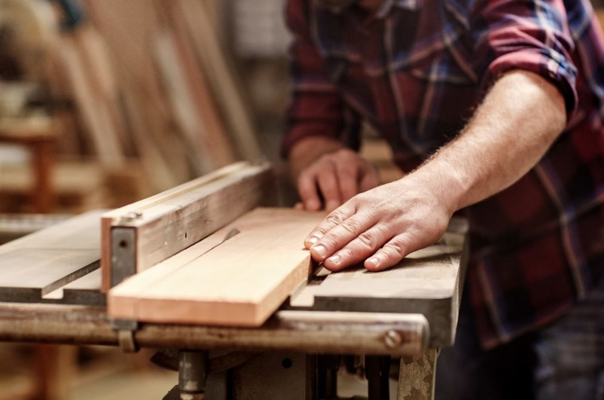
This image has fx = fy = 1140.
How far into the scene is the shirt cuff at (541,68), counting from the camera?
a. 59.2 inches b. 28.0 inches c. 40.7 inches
a
